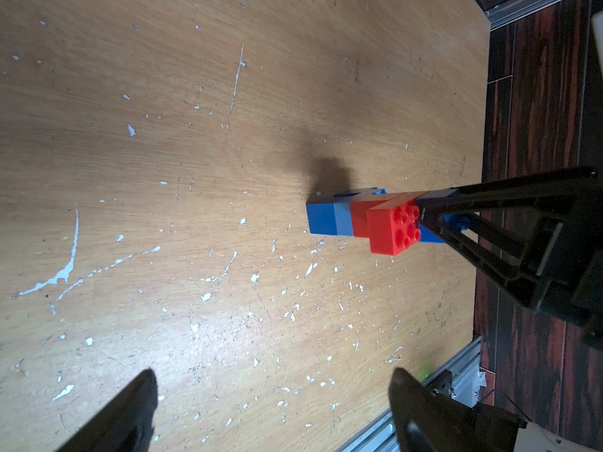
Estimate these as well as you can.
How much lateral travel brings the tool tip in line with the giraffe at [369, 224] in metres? Right 0.081 m
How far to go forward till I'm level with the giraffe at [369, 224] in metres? 0.125 m
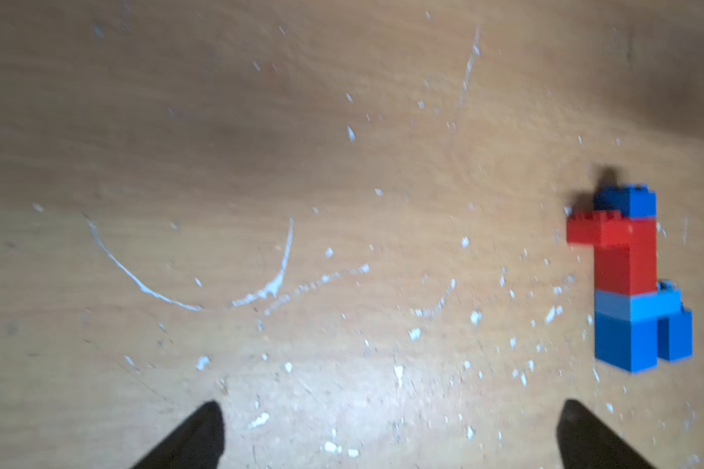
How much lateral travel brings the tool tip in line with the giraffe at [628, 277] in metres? Right 0.197 m
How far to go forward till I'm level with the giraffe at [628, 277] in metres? 0.166 m
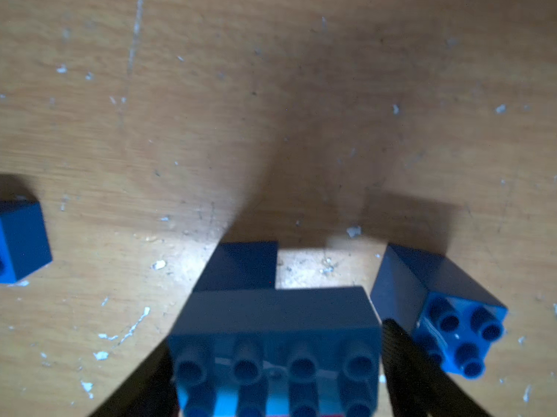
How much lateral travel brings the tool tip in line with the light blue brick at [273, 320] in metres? Left 0.002 m
